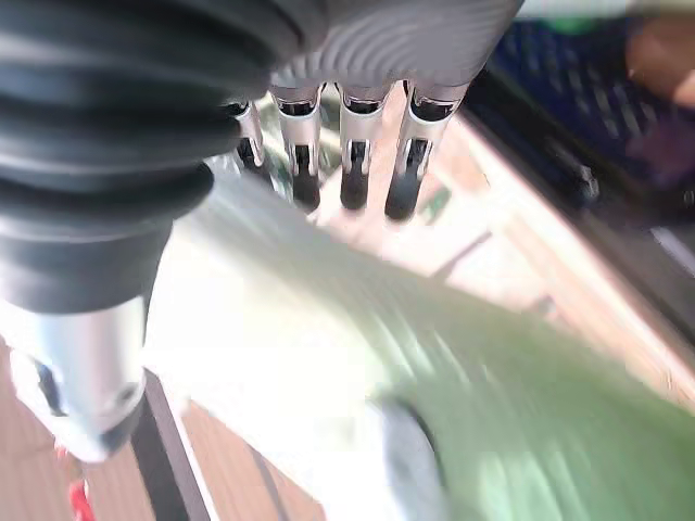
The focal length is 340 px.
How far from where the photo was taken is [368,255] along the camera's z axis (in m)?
0.109

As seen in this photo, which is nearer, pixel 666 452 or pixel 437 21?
pixel 437 21

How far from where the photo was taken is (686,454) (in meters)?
0.091

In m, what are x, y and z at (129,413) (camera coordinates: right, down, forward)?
(-0.046, 0.031, 0.079)

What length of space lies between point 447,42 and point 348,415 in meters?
0.096

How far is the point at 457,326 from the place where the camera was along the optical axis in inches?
3.78

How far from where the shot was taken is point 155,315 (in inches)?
4.07

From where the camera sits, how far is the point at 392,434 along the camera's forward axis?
0.093m

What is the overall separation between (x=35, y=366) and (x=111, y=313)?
0.058 ft

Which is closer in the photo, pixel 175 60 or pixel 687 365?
pixel 175 60

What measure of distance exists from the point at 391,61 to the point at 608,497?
121 mm

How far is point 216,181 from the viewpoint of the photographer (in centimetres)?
10.4

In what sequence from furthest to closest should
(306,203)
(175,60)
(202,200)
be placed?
(306,203) > (202,200) > (175,60)

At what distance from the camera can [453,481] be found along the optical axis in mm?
91

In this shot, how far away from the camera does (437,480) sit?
0.298 ft

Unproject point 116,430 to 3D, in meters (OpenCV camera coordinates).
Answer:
(-0.049, 0.035, 0.078)

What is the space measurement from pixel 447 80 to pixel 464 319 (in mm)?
65

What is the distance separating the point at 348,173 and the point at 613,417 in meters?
0.128

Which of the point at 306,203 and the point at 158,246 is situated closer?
the point at 158,246

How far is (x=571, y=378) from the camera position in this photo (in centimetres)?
10.0

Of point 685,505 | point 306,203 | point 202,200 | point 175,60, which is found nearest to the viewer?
point 175,60

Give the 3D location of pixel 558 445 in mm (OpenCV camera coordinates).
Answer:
(60, 45, 91)

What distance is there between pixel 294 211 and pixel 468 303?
0.065 m
